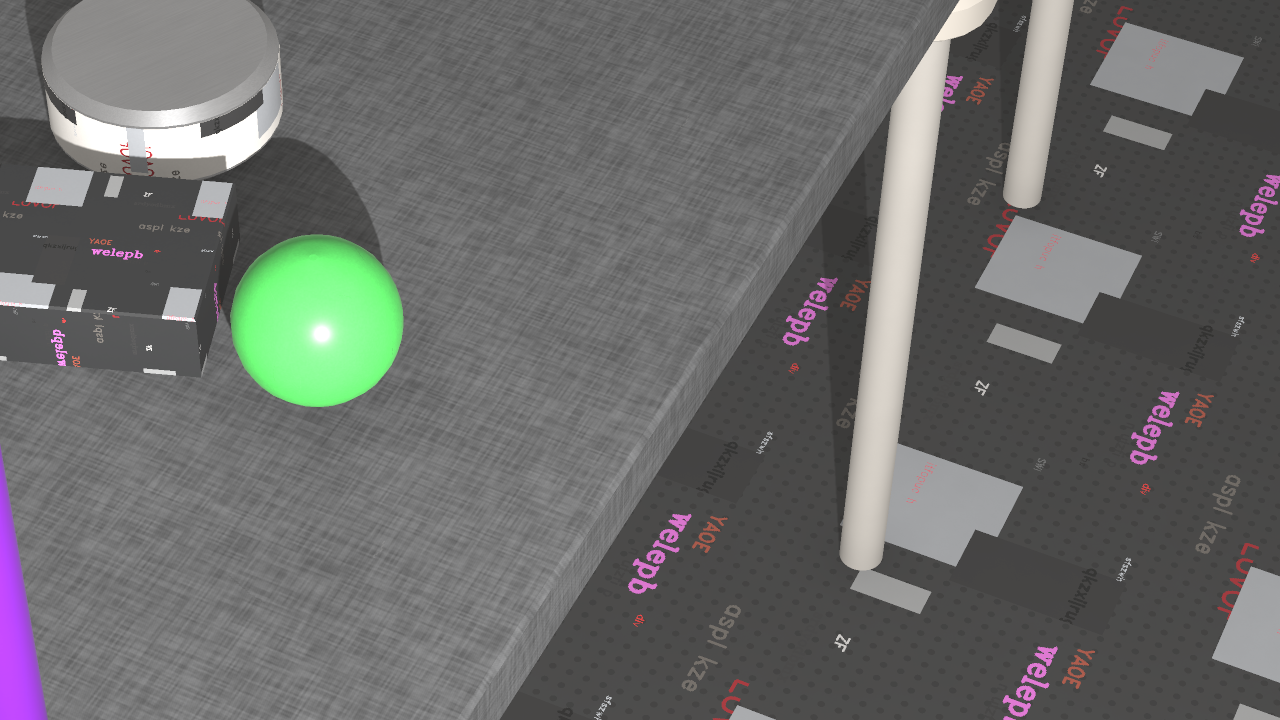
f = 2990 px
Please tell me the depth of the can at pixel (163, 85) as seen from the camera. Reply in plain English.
41.7 inches from the camera.

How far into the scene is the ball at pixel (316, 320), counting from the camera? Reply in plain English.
Close to 37.7 inches.

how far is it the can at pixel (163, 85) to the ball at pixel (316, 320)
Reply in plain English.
Roughly 5.8 inches in a straight line.

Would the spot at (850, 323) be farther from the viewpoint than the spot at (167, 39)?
yes

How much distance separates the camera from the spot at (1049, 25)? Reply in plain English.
About 81.2 inches.

